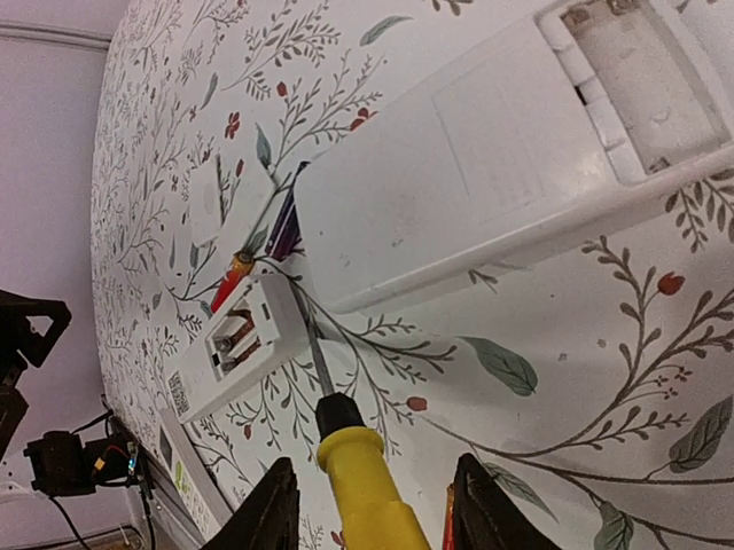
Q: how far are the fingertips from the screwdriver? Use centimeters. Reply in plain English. About 2.5 cm from the screwdriver.
